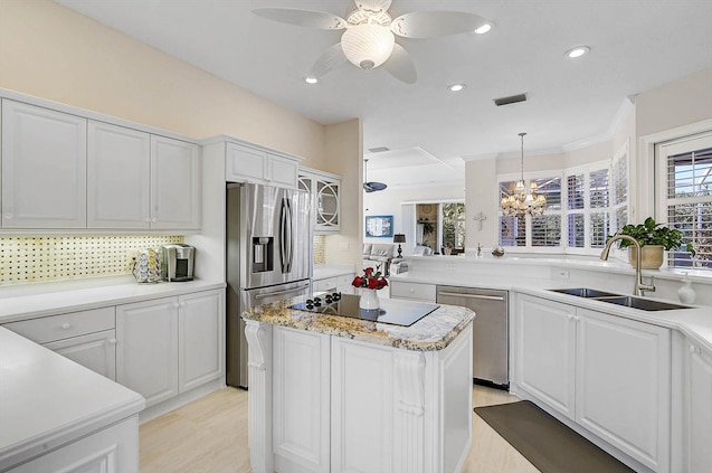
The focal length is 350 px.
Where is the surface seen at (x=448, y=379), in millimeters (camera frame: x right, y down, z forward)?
(424, 654, 1577)

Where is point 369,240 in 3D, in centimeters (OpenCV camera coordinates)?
(46, 16, 1168)

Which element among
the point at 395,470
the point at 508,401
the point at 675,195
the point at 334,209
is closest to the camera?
the point at 395,470

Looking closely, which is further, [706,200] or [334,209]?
[334,209]

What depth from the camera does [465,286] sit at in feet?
10.0

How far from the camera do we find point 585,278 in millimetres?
2852

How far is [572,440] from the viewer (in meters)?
2.29

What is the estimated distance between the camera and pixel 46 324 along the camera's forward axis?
197 centimetres

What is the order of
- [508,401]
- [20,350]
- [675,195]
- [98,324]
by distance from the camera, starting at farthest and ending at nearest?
[675,195] → [508,401] → [98,324] → [20,350]

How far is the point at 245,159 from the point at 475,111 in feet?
9.48

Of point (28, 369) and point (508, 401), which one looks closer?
point (28, 369)

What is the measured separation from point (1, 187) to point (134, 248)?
1.02 metres

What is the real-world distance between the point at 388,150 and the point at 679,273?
4.71 metres

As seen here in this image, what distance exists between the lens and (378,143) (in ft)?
19.2

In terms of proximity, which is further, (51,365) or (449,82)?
(449,82)

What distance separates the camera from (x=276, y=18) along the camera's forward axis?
1.78 metres

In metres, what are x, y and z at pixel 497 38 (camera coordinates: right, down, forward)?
(1.11, -1.55, 2.70)

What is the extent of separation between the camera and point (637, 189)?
365cm

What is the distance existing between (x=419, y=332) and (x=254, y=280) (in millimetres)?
1922

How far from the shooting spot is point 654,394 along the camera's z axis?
1.85m

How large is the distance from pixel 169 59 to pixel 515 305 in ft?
12.0

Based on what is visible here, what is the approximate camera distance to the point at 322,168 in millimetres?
4888

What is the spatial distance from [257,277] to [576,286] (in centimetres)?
272
